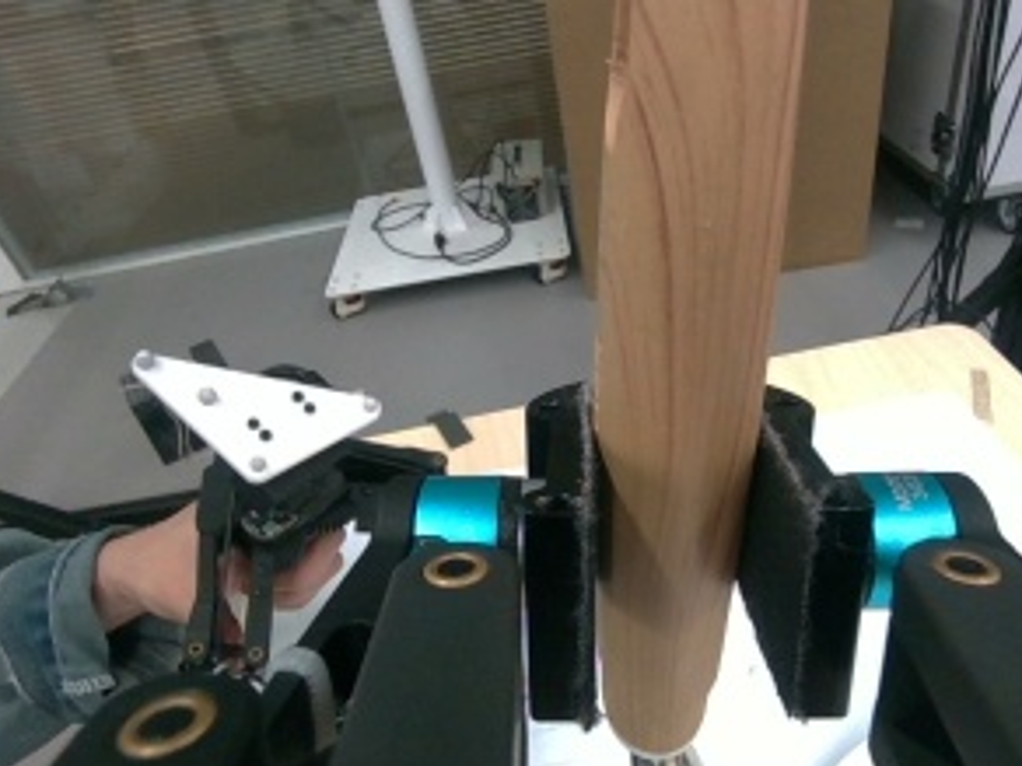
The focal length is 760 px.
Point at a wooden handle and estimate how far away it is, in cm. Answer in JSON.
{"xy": [705, 64], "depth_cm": 6.7}
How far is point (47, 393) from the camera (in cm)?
200.8
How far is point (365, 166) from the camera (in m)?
2.50
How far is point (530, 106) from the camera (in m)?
2.36
